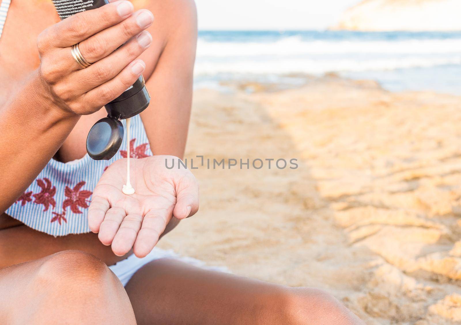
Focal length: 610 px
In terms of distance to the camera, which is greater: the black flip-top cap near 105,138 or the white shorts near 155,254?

The white shorts

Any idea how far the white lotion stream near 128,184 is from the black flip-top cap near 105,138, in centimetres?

About 5.1 cm

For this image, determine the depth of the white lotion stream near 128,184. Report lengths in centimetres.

About 52.7 cm

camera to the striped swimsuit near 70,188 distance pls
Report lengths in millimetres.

About 611 mm

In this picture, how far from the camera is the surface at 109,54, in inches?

About 17.8 in

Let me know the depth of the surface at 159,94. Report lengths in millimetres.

About 676 mm

